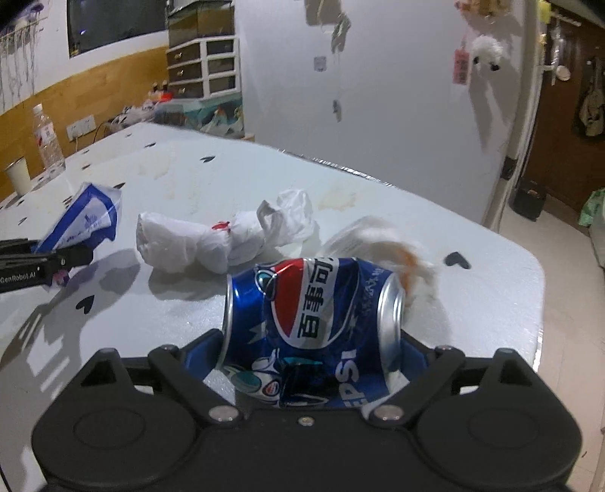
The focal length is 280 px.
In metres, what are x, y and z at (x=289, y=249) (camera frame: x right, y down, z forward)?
(-0.019, -0.012, 0.263)

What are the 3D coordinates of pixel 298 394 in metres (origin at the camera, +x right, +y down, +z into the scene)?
(-0.005, 0.055, 0.110)

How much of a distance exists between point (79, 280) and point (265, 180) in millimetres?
273

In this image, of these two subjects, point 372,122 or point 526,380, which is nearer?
point 526,380

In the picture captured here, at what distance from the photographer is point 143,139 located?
620 mm

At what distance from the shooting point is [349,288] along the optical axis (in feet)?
0.376

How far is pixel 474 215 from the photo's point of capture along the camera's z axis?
778 millimetres

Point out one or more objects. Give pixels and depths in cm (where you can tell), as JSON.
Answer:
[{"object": "crumpled tissue", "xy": [382, 242]}, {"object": "knotted white plastic bag", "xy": [204, 238], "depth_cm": 21.5}, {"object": "white cup", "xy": [19, 176]}, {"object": "dented blue Pepsi can", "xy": [314, 314], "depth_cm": 11.4}, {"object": "water bottle", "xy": [47, 136]}]

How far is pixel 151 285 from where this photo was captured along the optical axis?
0.764 ft

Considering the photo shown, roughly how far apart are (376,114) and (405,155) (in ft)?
0.547

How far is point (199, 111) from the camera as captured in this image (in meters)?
1.037

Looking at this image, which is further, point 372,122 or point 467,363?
point 372,122

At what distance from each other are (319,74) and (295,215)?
89.0 centimetres

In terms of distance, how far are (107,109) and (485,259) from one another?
5.613 ft

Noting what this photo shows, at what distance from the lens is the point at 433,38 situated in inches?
21.15

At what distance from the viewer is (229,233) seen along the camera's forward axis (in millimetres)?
218

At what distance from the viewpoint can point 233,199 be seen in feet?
1.115

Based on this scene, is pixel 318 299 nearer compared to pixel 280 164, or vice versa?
pixel 318 299
